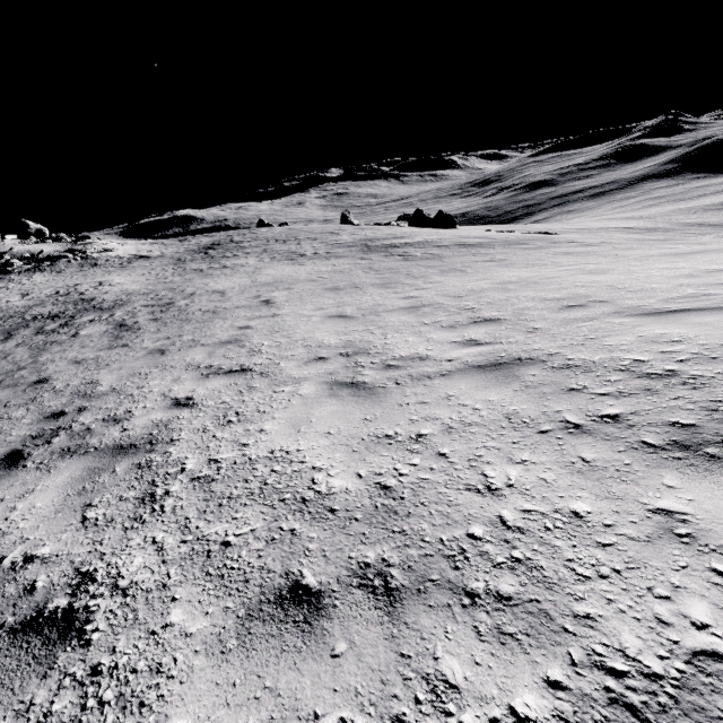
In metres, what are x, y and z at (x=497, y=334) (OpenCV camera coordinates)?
(1.97, -0.38, 5.23)

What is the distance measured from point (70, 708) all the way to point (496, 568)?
186 cm

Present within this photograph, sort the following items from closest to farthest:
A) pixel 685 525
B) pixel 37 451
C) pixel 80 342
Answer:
pixel 685 525 < pixel 37 451 < pixel 80 342

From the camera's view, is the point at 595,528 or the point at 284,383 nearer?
the point at 595,528

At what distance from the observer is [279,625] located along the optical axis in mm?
1599

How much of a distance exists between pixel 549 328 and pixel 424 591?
14.6 ft

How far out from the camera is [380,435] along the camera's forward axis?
3010 millimetres

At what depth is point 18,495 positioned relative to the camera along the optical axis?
3439mm

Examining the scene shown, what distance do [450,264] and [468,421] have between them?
38.5ft

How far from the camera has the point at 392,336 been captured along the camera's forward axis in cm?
618

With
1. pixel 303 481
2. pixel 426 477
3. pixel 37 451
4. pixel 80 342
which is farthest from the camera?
pixel 80 342

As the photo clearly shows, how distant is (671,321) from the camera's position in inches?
159

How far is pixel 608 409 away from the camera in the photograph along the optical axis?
8.54 ft

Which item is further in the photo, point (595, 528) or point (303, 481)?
point (303, 481)

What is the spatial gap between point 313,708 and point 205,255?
37.6 m

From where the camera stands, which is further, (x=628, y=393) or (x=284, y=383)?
(x=284, y=383)

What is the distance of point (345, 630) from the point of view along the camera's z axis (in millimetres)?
1506

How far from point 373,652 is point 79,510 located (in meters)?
2.79

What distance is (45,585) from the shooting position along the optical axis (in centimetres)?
220

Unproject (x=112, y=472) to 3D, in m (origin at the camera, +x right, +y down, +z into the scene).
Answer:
(-2.36, 1.06, 3.43)

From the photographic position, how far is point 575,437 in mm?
2393

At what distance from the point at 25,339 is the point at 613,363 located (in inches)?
713

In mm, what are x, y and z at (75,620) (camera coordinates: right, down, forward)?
(-1500, 1358, 1894)
